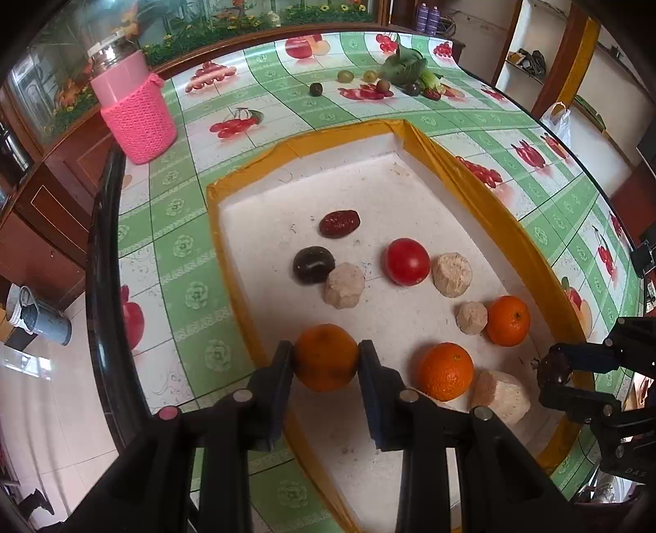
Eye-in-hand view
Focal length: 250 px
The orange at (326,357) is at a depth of 103 millimetres.
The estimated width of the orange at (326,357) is 27 millimetres.
